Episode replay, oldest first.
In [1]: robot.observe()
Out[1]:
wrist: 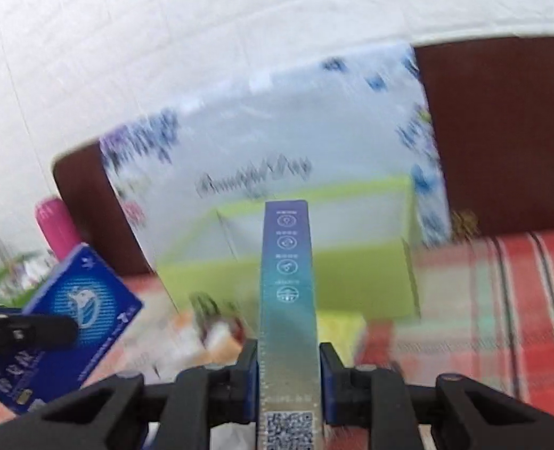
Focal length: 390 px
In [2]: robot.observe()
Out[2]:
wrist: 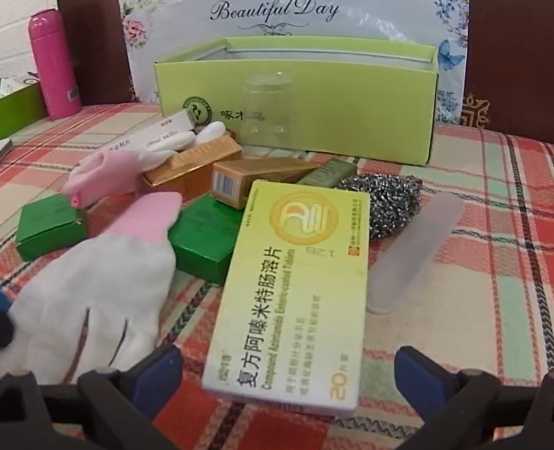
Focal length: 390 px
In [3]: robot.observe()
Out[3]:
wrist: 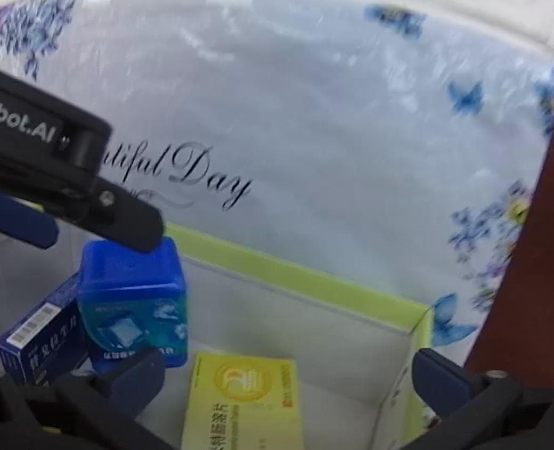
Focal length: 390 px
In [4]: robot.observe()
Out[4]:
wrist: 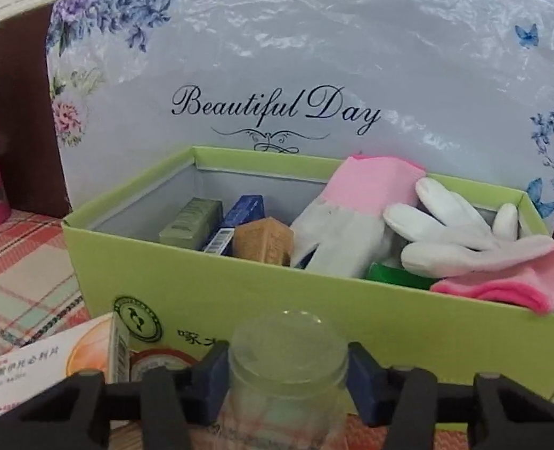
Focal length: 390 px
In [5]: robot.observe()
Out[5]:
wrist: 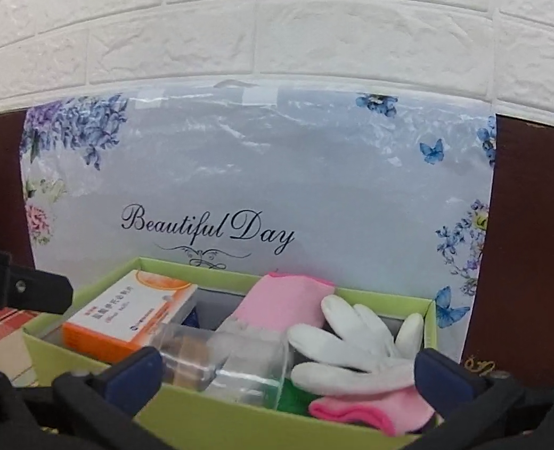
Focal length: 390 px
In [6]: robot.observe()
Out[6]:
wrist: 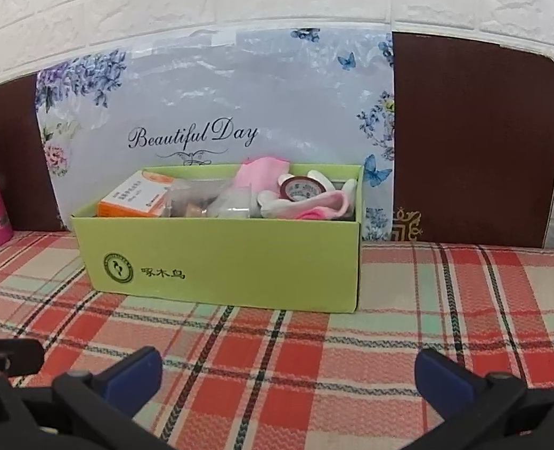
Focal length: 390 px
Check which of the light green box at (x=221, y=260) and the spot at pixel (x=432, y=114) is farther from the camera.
The spot at pixel (x=432, y=114).

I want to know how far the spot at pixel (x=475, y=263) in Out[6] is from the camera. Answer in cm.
About 38.9 cm.

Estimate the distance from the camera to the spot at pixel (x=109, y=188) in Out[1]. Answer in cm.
About 62.8 cm.

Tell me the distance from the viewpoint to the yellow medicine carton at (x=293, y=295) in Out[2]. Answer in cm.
About 17.8 cm.

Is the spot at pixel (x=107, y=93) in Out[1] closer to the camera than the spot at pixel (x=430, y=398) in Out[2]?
No.

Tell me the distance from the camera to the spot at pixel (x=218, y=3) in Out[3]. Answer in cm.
About 20.5 cm.

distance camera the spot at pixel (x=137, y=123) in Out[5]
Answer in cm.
About 34.4 cm.

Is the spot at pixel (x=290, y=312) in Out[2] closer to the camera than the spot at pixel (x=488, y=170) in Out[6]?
Yes.

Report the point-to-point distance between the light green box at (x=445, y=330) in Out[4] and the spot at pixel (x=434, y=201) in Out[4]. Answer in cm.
About 12.1 cm.

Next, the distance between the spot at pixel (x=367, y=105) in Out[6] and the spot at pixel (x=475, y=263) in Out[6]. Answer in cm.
About 20.9 cm.

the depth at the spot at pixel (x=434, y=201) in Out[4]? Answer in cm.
About 24.9 cm.

